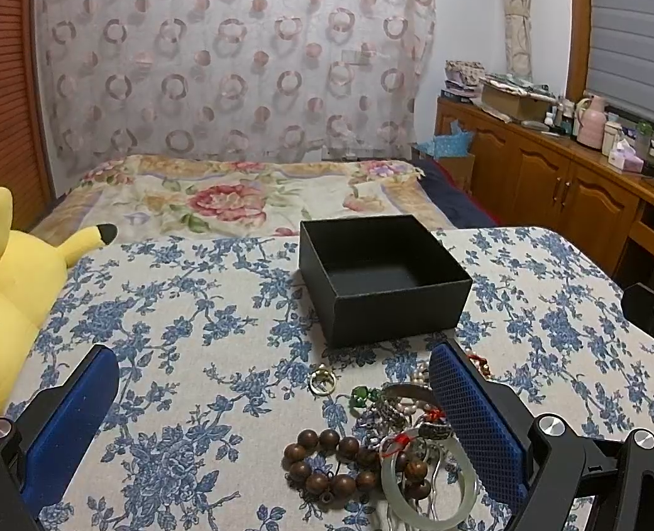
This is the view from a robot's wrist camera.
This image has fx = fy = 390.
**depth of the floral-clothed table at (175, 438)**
about 0.23 m

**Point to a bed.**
(251, 193)

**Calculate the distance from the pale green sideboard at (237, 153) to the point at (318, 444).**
This image doesn't seem to have a pale green sideboard in it.

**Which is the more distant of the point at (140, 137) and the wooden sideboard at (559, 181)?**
the point at (140, 137)

